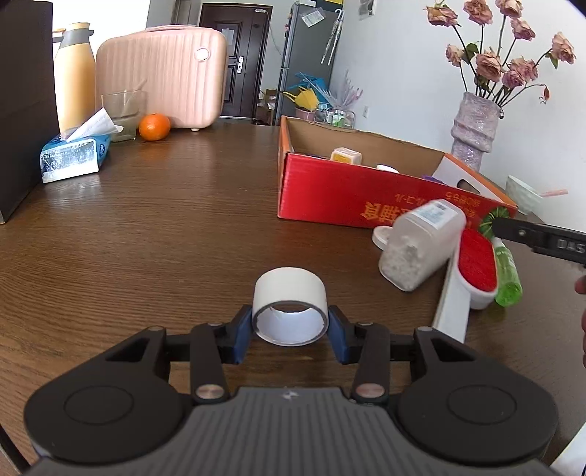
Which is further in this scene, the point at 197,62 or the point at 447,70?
the point at 447,70

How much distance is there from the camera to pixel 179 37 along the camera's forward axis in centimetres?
39.0

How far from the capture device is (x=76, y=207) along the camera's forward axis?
0.239 metres

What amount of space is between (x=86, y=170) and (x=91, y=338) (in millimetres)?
295

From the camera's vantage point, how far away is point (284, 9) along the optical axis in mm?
3225

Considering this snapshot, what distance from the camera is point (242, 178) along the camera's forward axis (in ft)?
1.134

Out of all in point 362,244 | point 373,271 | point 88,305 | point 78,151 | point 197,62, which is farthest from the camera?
point 197,62

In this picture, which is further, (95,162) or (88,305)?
(95,162)

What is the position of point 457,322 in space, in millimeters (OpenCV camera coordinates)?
(121, 56, 165)

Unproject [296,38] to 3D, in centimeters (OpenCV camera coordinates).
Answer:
(5.4, -220.6, 232.6)

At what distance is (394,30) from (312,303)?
1.974 m

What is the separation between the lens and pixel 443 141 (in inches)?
40.62

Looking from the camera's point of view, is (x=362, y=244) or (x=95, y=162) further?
(x=95, y=162)

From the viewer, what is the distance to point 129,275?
0.593 feet

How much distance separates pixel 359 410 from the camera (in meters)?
0.052

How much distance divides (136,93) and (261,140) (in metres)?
0.286

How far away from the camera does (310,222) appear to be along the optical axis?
278 mm

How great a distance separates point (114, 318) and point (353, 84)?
96.15 inches

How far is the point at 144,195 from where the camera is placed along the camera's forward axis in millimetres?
278

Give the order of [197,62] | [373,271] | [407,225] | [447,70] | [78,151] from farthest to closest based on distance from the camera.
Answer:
[447,70], [197,62], [78,151], [373,271], [407,225]

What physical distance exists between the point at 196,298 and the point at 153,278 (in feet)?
0.130

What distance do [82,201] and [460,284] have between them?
0.400 metres

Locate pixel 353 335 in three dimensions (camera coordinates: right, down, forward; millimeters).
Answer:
(25, 36, 103)
